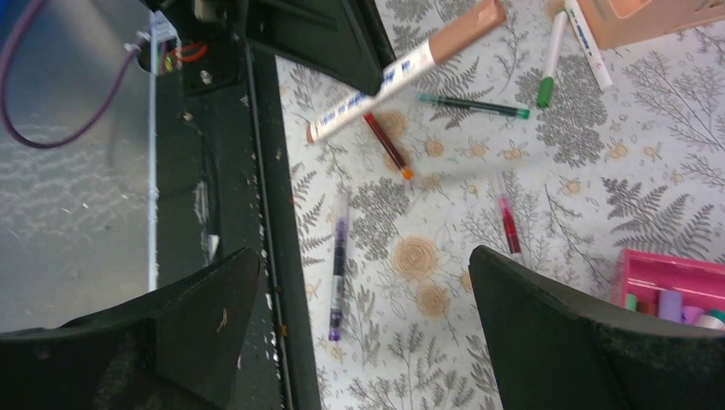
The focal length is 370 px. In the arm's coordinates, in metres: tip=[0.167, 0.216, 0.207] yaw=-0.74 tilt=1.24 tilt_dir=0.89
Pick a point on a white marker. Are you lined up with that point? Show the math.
White marker: pixel (582, 32)
Spot straight below the gripper: (402, 305)
Error right in the image ≈ 0.204 m
Error up in the image ≈ 0.277 m
Image right, in the arm's axes = (cos(yaw), sin(yaw)) = (cos(-0.74), sin(-0.74)) = (0.738, -0.674)
Image up, in the arm's axes = (-sin(yaw), cos(yaw)) = (0.674, 0.738)
Move = error right × image right + error up × image up = 0.204 × (0.738, -0.674) + 0.277 × (0.674, 0.738) = (0.337, 0.067) m
Target = tip + move = (0.167, 0.216) + (0.337, 0.067) = (0.504, 0.283) m
Length of the move = √(0.337² + 0.067²) = 0.344 m
Lined up (within 0.02 m)? 0.344 ≥ 0.02, so no
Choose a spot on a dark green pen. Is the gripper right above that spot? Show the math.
Dark green pen: pixel (449, 102)
Spot straight below the gripper: (402, 305)
Error right in the image ≈ 0.059 m
Error up in the image ≈ 0.208 m
Image right, in the arm's axes = (cos(yaw), sin(yaw)) = (cos(-0.74), sin(-0.74)) = (0.738, -0.674)
Image up, in the arm's axes = (-sin(yaw), cos(yaw)) = (0.674, 0.738)
Move = error right × image right + error up × image up = 0.059 × (0.738, -0.674) + 0.208 × (0.674, 0.738) = (0.184, 0.114) m
Target = tip + move = (0.167, 0.216) + (0.184, 0.114) = (0.351, 0.330) m
Length of the move = √(0.184² + 0.114²) = 0.216 m
Lined up (within 0.02 m)? 0.216 ≥ 0.02, so no
